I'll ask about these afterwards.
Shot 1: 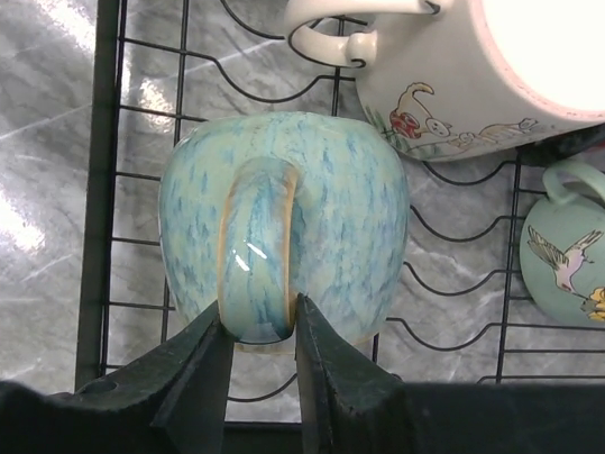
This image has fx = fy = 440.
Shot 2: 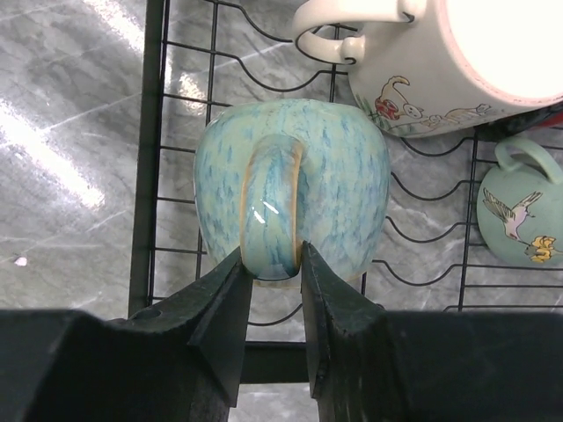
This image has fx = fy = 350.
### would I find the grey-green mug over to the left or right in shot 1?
right

